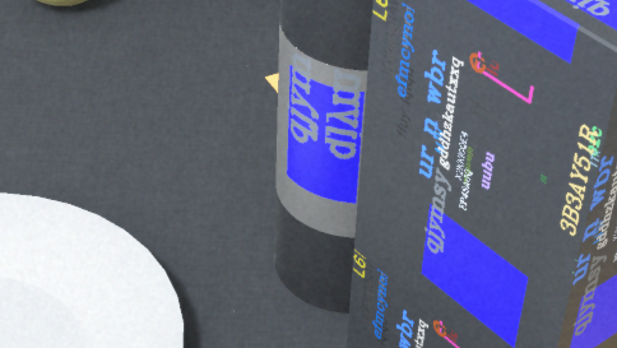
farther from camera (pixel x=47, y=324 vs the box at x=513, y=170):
Pixel x=47, y=324.
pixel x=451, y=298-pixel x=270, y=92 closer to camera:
Pixel x=451, y=298.
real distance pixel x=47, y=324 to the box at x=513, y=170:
20.5 centimetres.
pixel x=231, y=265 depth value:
53.5 centimetres.
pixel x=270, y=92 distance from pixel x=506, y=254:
24.4 centimetres.
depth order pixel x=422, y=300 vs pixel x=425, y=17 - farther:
Pixel x=422, y=300.
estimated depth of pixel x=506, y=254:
40.1 centimetres.
